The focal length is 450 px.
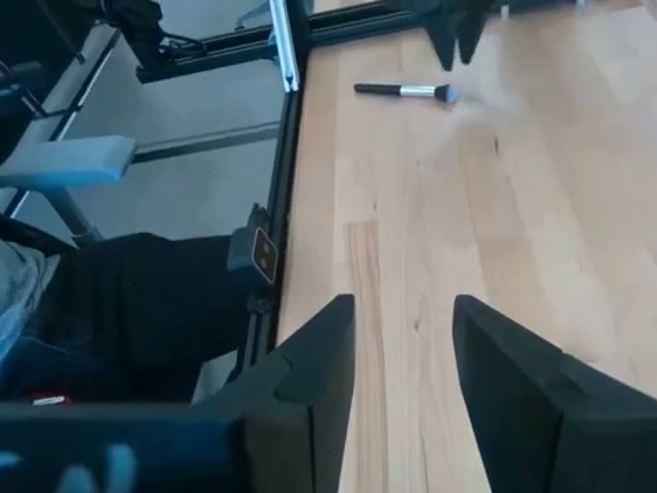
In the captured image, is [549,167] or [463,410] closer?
[463,410]

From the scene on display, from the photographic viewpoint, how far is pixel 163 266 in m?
0.698

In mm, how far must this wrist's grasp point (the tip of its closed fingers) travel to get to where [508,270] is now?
309

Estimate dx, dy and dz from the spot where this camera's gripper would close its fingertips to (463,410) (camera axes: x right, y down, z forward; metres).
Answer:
(0.082, 0.105, 0.218)

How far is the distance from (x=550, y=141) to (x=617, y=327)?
22.0 centimetres

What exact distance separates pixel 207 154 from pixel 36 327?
1333 millimetres

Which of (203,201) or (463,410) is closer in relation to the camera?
(463,410)

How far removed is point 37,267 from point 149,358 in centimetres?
24.1

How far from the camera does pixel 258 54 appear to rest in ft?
2.273

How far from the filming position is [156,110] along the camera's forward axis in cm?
224.7

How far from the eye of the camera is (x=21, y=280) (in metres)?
0.703

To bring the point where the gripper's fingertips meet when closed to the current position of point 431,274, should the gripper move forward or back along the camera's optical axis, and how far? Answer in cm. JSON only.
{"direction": "forward", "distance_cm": 29.5}

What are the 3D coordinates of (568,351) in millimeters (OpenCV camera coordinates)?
(188, 82, 329)

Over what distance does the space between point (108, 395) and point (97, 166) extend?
0.363 metres

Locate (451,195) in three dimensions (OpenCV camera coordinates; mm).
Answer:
(128, -53, 451)

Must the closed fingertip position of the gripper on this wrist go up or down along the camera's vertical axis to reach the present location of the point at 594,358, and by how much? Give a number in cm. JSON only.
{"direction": "down", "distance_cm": 6.7}

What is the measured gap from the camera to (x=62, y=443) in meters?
0.036

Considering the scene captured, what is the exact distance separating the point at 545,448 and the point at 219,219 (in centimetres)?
164.8

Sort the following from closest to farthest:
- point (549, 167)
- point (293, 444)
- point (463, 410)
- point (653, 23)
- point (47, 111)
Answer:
point (293, 444) → point (463, 410) → point (549, 167) → point (653, 23) → point (47, 111)

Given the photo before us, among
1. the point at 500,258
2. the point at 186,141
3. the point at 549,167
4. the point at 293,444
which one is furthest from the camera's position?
the point at 186,141

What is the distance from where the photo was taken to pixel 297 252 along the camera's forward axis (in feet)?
1.518

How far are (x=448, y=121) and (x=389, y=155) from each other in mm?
85

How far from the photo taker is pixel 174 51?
750 mm

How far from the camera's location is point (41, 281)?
28.08 inches

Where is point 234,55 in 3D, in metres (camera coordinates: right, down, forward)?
(-0.147, -0.303, 0.716)

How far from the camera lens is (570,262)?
370 mm

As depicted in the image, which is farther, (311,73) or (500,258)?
(311,73)
